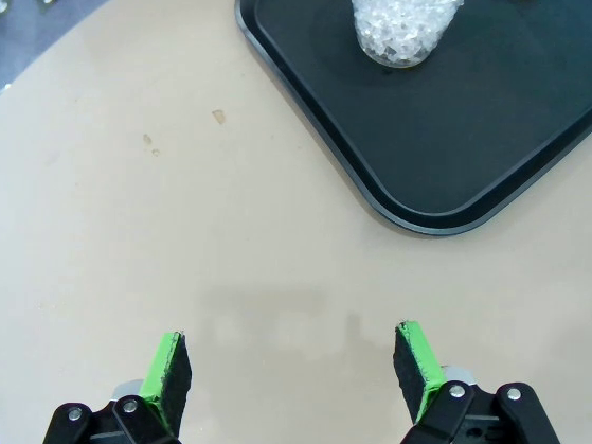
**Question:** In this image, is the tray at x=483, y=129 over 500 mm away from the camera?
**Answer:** Nope

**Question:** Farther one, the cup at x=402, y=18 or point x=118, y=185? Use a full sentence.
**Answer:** Out of the cup at x=402, y=18 and point x=118, y=185, the one further from the camera is point x=118, y=185.

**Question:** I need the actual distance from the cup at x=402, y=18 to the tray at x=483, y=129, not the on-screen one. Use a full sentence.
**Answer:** A straight line from the cup at x=402, y=18 to the tray at x=483, y=129 would be 100 mm long.

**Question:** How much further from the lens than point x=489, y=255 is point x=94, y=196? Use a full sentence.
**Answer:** Along the optical axis, point x=94, y=196 is offset behind point x=489, y=255 by 37 mm.

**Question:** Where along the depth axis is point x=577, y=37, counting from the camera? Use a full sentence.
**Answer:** From the viewpoint of this photo, point x=577, y=37 is 242 mm away.

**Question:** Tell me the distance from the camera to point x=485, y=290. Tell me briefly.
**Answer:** The z-distance from the camera to point x=485, y=290 is 232 mm.

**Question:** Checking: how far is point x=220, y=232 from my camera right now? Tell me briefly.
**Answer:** Measured from the camera, point x=220, y=232 is 256 mm away.

